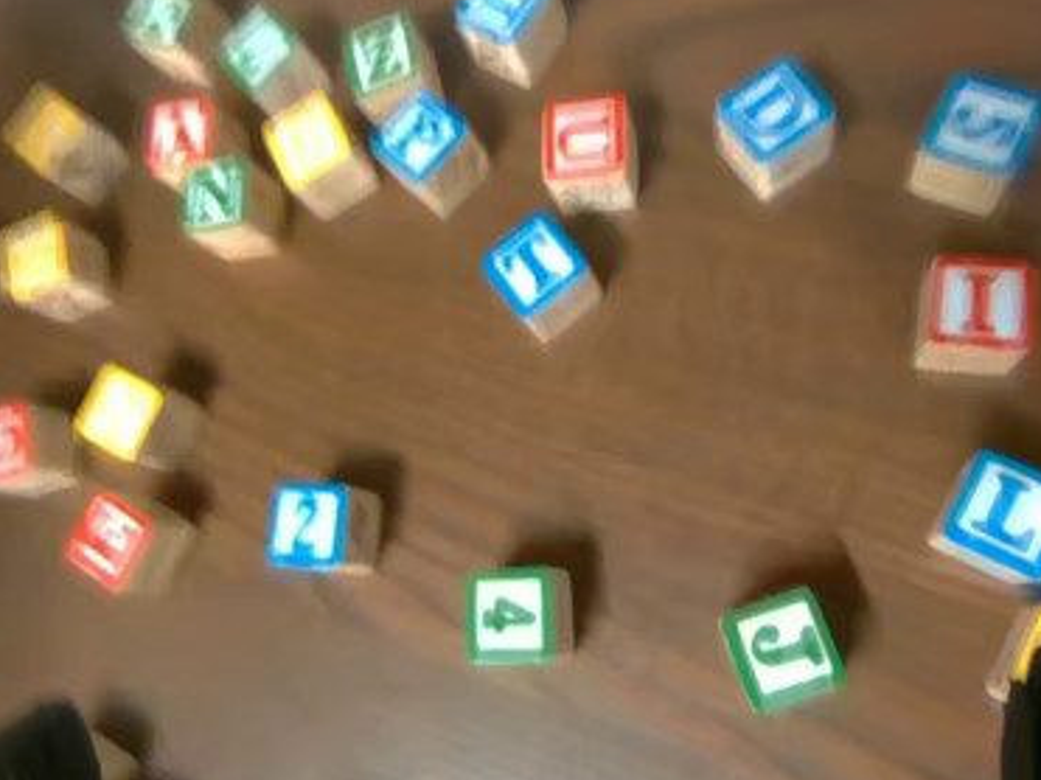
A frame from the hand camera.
1. what is distance of the blue-bordered cube at 1011,514 to the camera
Reply in plain English.
The estimated depth of the blue-bordered cube at 1011,514 from the camera is 26.8 centimetres.
2. How wide does the hand have to open to take the green block at 778,638? Reply in plain English.
Measured across, the green block at 778,638 comes to 3.0 centimetres.
3. Distance from the blue-bordered cube at 1011,514 to the green block at 778,638? Reply in plain English.
The 3D distance between the green block at 778,638 and the blue-bordered cube at 1011,514 comes to 7.8 centimetres.
